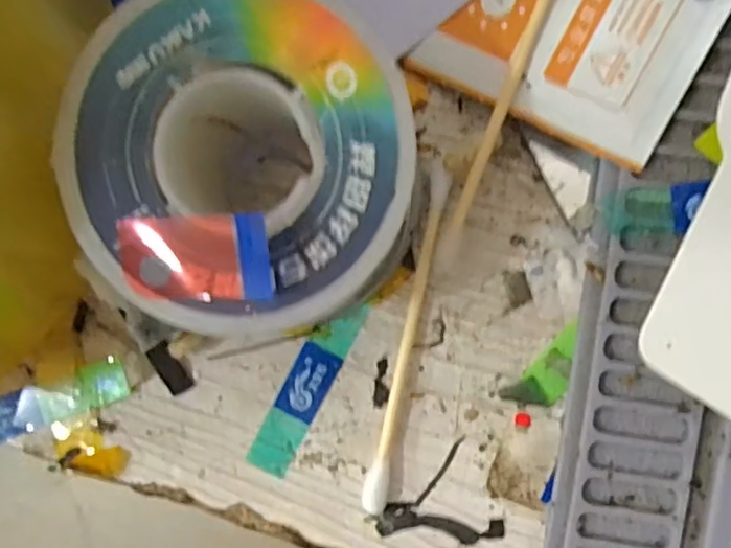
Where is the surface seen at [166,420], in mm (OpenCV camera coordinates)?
(-40, 30, 129)

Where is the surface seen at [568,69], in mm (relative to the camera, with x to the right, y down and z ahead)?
(37, -36, 117)

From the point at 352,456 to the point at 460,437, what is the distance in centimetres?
2.2

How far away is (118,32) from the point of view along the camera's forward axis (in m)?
0.102

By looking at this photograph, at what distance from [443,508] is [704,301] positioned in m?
0.060

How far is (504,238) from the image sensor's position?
0.124 meters

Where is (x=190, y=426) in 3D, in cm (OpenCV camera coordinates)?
(-3.5, 3.1, 12.9)

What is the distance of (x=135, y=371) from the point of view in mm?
129

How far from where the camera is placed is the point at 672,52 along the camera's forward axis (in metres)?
0.113

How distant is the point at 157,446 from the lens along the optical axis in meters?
0.129

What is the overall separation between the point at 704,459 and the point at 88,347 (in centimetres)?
12.1

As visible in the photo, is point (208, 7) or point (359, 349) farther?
point (359, 349)

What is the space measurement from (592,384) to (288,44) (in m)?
0.076

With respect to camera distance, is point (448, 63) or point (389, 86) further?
point (448, 63)

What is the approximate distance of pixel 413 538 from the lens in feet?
0.396

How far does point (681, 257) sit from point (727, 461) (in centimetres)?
3.8

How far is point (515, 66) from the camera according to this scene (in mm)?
118

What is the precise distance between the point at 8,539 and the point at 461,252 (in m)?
1.074

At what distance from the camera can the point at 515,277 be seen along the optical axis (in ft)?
0.401

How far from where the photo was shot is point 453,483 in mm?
121

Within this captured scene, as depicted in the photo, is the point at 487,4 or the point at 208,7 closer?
the point at 208,7
